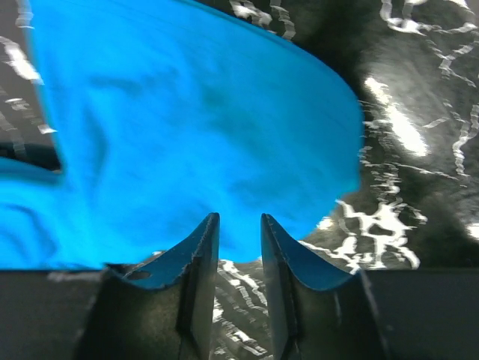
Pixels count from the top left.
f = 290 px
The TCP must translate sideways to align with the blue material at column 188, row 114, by 3.4 cm to the left.
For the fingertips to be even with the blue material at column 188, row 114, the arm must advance 8.0 cm.
